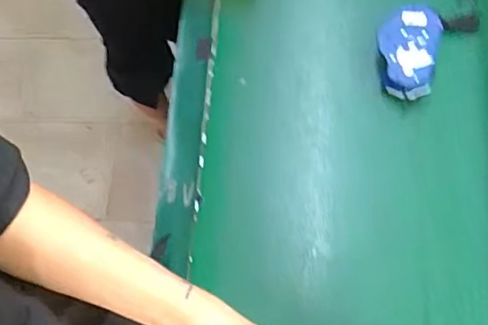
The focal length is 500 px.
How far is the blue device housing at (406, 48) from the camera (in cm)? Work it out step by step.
Opposite edges: (420, 6), (399, 100)
True span: about 12.6 cm
Span in the image = sqrt((420 - 399)^2 + (100 - 6)^2) = 96 px
Distance from the camera = focal length * true span / span in the image = 500 * 12.6 / 96 = 65.6 cm
